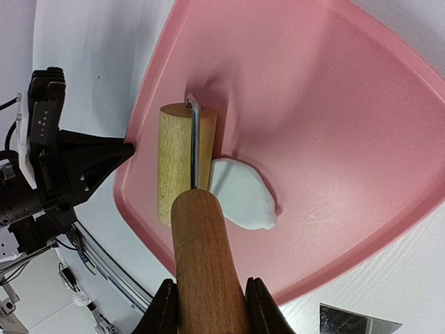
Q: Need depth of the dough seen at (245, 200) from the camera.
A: 17.7 cm
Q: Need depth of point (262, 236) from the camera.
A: 18.7 cm
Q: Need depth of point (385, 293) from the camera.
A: 13.8 cm
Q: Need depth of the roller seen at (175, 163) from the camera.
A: 16.0 cm
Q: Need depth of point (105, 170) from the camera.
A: 22.7 cm
